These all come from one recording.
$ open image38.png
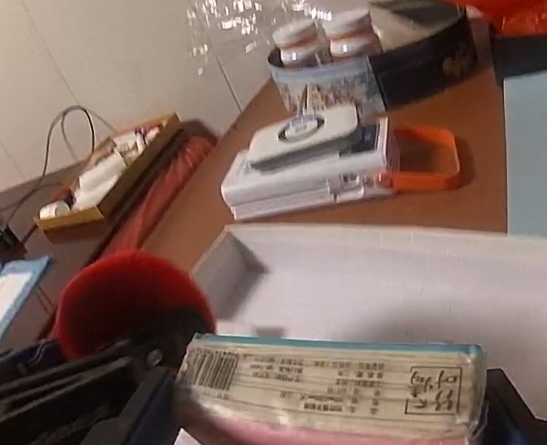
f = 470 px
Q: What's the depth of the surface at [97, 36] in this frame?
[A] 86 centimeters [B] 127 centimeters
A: A
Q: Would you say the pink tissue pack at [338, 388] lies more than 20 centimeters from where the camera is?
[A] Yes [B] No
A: B
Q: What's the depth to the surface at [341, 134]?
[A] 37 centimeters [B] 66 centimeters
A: A
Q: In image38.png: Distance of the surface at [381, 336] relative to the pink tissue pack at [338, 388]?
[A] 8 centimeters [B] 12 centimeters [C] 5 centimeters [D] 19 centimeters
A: D
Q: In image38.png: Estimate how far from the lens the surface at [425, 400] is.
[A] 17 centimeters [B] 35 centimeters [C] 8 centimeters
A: C
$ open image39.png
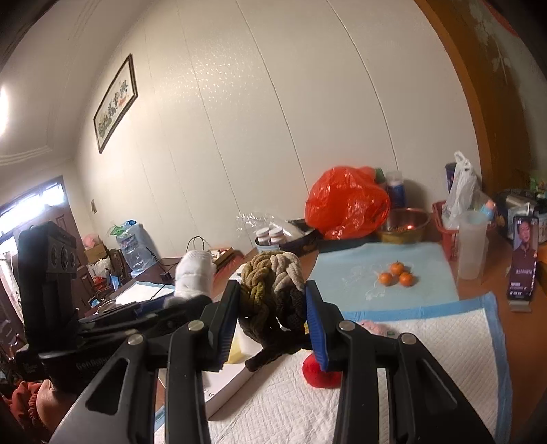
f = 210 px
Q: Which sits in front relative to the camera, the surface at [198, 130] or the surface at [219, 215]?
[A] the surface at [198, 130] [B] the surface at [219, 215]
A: A
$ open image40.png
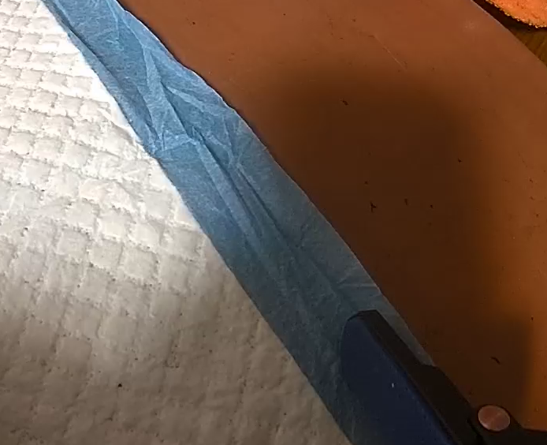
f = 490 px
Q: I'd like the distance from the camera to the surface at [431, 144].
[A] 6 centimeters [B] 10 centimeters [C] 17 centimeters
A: C
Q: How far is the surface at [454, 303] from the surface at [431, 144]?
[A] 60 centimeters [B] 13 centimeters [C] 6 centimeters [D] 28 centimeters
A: C
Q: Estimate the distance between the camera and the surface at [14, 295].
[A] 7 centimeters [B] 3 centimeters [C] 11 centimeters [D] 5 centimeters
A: C
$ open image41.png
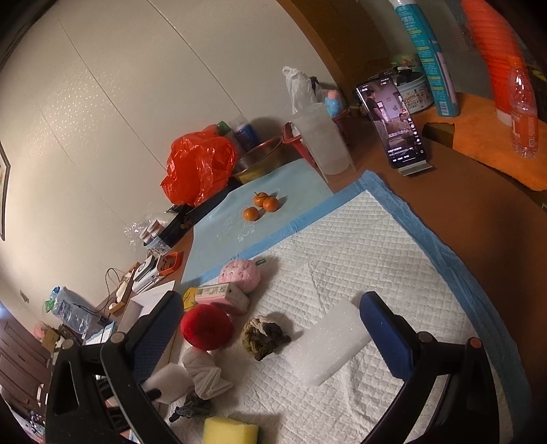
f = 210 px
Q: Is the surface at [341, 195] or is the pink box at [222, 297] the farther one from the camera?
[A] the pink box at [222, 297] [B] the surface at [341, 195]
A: B
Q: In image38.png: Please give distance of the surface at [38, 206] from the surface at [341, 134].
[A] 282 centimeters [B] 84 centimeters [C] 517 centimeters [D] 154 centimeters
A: B
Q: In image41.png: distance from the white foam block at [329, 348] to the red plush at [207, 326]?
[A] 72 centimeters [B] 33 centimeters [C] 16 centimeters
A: C
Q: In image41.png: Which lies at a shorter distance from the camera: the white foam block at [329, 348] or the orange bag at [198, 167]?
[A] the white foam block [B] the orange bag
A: A
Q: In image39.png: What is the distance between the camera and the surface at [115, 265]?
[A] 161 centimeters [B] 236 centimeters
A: B
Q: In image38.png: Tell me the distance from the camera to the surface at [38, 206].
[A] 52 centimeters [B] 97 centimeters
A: B
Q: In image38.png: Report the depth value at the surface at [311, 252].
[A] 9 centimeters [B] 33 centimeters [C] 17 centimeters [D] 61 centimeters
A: B
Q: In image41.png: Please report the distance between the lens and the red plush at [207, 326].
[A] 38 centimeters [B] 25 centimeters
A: B
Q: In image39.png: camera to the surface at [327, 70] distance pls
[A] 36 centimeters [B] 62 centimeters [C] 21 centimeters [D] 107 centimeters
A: B
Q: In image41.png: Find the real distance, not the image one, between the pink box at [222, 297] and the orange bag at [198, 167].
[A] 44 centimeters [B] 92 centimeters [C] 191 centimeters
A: A
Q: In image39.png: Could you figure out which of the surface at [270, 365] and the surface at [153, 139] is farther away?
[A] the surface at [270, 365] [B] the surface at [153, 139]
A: B
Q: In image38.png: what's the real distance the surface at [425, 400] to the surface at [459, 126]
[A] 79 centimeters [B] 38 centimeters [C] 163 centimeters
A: B
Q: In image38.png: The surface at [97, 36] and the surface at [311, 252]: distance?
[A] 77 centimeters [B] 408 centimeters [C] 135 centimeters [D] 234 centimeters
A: A
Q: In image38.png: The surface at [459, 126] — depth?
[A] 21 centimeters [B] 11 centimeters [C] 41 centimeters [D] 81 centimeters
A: C
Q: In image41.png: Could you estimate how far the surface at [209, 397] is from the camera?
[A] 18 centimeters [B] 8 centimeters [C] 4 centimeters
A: A
